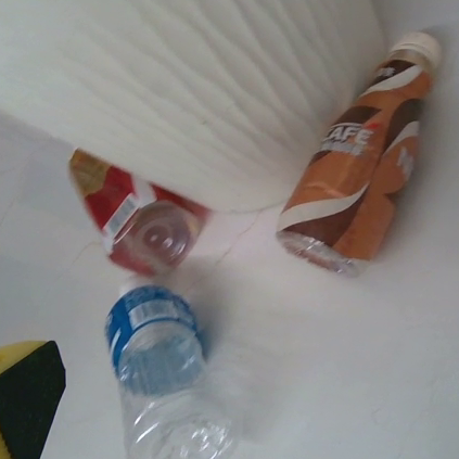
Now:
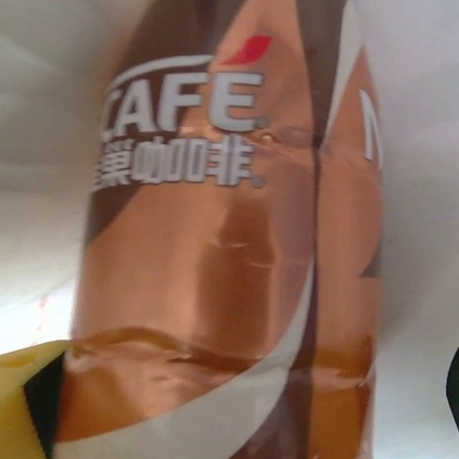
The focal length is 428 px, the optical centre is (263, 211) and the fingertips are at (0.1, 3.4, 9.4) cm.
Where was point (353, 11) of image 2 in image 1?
[415, 125]
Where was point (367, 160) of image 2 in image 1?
[397, 165]
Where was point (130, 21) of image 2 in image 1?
[342, 111]
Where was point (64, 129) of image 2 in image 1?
[311, 136]
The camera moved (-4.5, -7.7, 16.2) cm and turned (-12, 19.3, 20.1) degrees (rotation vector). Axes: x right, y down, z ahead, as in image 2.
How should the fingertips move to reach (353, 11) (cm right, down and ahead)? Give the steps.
Match in image 1: (415, 125)
Lens distortion: small
Corrected for the turn = (415, 125) rotated by (12, -19.3, -20.1) degrees = (217, 10)
Parallax in x = 217 - 353 = -136 px
Pixels from centre = 217 - 263 = -46 px
Depth = (focal length * move right - pixels from centre * move ahead) / parallax = (428 * (-4.5) - (-46) * 16.2) / (-136) = (-1926 - (-745.2)) / (-136) = -1180.8 / (-136) = 8.7 cm
Right of the camera = (x - centre x) * depth / focal length = (353 - 263) * 8.7 / 428 = 1.8 cm
Down from the camera = (y - centre y) * depth / focal length = (11 - 211) * 8.7 / 428 = -4.1 cm
From the fingertips = (right, down, depth) - fingertips = (1.8, -4.1, 8.7) - (0.1, 3.4, 9.4) = (1.7, -7.5, -0.7) cm
Between the fingers? no
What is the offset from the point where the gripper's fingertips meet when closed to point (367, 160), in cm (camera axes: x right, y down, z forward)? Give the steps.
Match in image 1: (397, 165)
Lens distortion: small
Corrected for the turn = (397, 165) rotated by (12, -19.3, -20.1) degrees = (214, 56)
Parallax in x = 214 - 367 = -153 px
Pixels from centre = 214 - 263 = -49 px
Depth = (focal length * move right - pixels from centre * move ahead) / parallax = (428 * (-4.5) - (-49) * 16.2) / (-153) = (-1926 - (-793.8)) / (-153) = -1132.2 / (-153) = 7.4 cm
Right of the camera = (x - centre x) * depth / focal length = (367 - 263) * 7.4 / 428 = 1.8 cm
Down from the camera = (y - centre y) * depth / focal length = (160 - 211) * 7.4 / 428 = -0.9 cm
From the fingertips = (right, down, depth) - fingertips = (1.8, -0.9, 7.4) - (0.1, 3.4, 9.4) = (1.7, -4.3, -2.0) cm
Between the fingers? no
